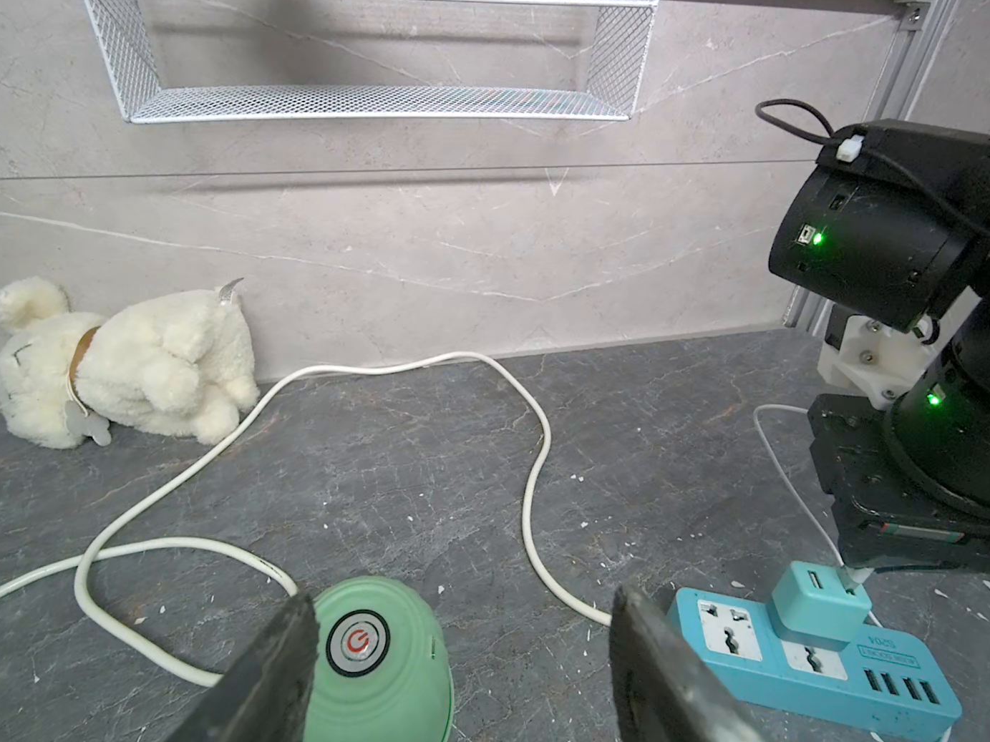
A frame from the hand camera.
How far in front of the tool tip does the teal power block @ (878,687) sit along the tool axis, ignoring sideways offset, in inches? Still 4.6 in.
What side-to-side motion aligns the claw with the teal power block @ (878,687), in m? 0.258 m to the right, approximately.
